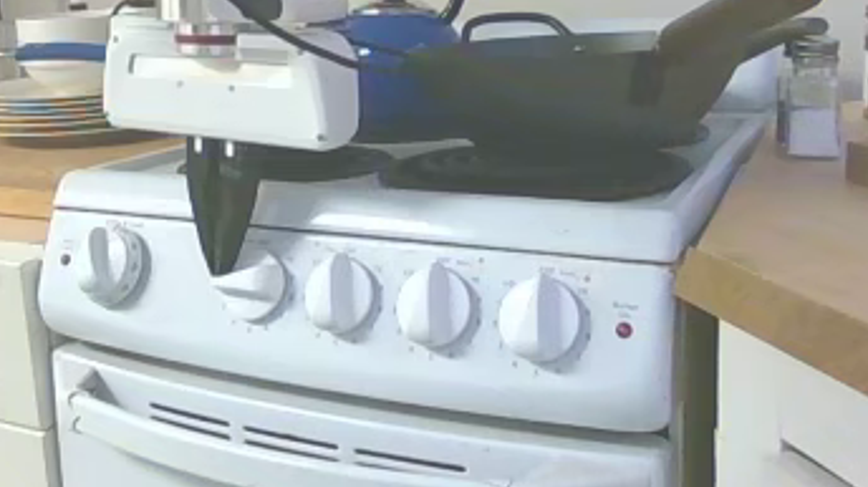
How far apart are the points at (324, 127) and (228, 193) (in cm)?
9.9
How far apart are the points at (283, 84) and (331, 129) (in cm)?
4.3
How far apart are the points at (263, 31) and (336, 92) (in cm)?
5.9
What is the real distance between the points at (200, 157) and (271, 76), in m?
0.088
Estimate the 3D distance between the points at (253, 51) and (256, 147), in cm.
7.4
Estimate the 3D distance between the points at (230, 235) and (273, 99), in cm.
10.8
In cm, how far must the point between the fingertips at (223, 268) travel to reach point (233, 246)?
2.2
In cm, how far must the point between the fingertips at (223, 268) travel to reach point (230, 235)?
3.1
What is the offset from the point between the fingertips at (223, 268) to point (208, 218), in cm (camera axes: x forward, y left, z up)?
-1.1, 0.9, 3.7
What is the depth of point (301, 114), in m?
0.626
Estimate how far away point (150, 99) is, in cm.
69.6
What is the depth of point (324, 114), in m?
0.616
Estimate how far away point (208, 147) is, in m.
0.680
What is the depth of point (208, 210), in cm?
68.6
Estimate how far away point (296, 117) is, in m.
0.628
